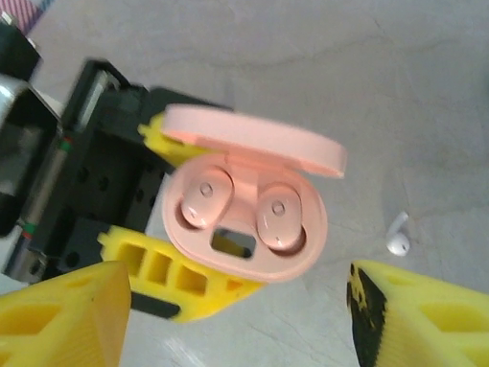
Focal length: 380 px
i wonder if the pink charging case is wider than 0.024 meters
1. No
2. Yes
2. Yes

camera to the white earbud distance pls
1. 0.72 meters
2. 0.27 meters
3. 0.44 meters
2. 0.27 meters

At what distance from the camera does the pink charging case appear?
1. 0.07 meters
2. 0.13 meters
2. 0.13 meters

